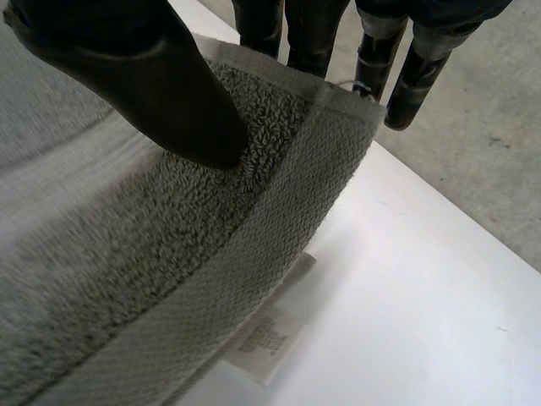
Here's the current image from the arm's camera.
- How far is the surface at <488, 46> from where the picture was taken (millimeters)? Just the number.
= 454
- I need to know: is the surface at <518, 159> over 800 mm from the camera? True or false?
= False.
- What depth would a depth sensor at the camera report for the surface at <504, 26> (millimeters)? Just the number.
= 439
